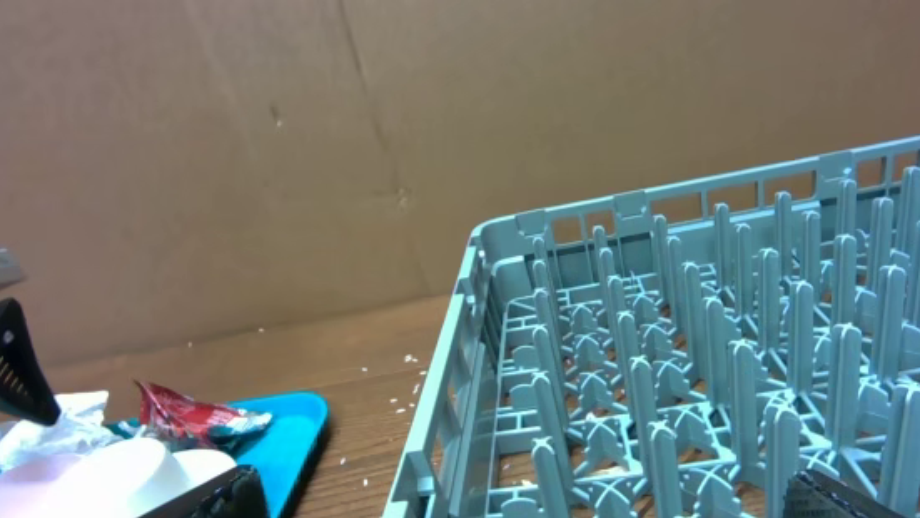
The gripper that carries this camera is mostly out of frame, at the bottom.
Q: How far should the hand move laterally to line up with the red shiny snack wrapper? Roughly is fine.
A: The left/right displacement of the red shiny snack wrapper relative to the tool tip is 28 cm to the left.
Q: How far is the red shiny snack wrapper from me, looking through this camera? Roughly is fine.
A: The red shiny snack wrapper is at a depth of 44 cm.
